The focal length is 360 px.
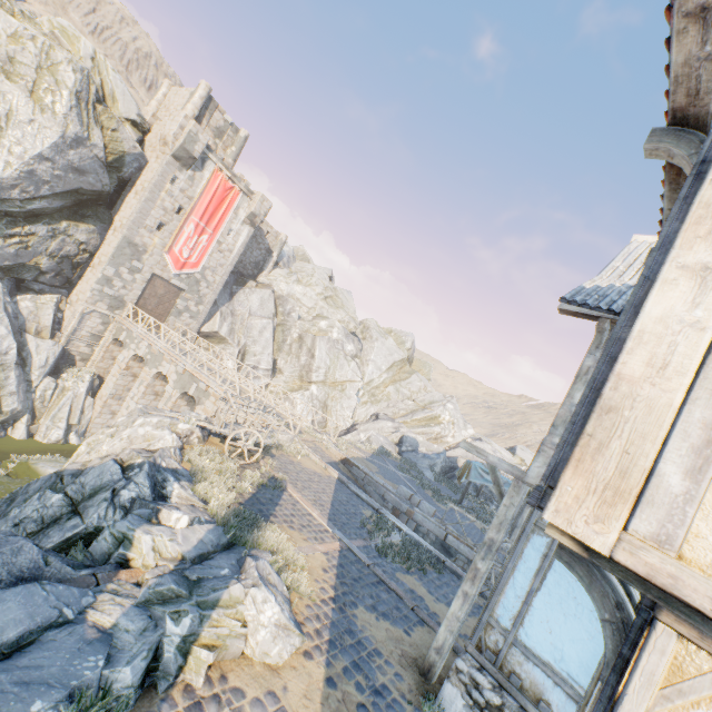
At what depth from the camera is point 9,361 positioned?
20422 mm

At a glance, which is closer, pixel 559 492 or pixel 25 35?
pixel 559 492

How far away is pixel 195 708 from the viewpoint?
160 inches

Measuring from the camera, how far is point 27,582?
4.39 meters

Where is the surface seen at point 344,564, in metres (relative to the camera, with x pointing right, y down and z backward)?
(-0.29, 5.15, -8.79)

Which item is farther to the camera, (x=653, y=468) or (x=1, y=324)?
(x=1, y=324)

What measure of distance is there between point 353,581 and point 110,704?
5.56 m

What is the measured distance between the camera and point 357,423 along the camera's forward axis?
3669 cm

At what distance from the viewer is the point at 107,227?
25188 mm

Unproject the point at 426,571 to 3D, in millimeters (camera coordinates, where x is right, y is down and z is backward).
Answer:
(2132, 6496, -10742)

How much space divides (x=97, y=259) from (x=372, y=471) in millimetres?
23772

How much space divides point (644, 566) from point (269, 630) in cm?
549

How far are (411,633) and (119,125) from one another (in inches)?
1259

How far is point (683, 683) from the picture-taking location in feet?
4.76

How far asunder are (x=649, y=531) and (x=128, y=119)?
3398 cm

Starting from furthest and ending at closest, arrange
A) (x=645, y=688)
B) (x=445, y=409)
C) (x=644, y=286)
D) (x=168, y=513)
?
1. (x=445, y=409)
2. (x=168, y=513)
3. (x=644, y=286)
4. (x=645, y=688)

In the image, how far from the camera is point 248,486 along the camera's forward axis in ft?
32.1

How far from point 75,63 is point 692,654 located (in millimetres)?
31754

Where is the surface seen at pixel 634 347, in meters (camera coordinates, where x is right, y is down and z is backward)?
(1.41, -0.04, -1.80)

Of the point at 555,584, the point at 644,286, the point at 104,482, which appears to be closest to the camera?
the point at 644,286

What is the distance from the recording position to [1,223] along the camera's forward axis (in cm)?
1981

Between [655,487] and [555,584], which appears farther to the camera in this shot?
[555,584]

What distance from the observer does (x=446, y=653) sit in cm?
641
